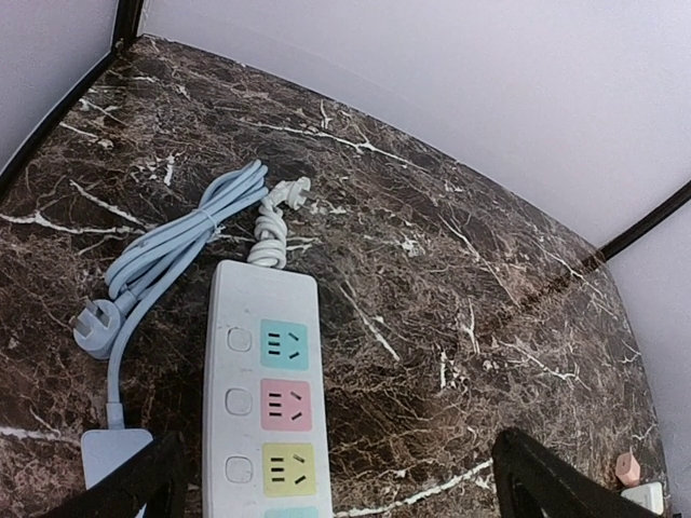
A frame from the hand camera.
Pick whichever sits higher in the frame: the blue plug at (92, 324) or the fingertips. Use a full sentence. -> The blue plug at (92, 324) is higher in the frame.
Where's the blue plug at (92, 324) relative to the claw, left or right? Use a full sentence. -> To line up with the blue plug at (92, 324), the gripper must shift left.
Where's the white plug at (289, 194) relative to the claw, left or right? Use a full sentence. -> To line up with the white plug at (289, 194), the gripper must shift left.
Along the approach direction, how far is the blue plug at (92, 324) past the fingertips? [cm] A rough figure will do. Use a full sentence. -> The gripper's remaining advance to be level with the blue plug at (92, 324) is 10 cm.
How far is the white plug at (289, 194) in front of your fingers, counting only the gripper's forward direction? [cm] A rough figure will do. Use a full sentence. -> The forward distance from the fingertips along the approach axis to the white plug at (289, 194) is 27 cm.
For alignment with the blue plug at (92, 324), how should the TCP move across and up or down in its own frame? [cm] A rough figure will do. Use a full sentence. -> Move the gripper 16 cm to the left and 3 cm down.
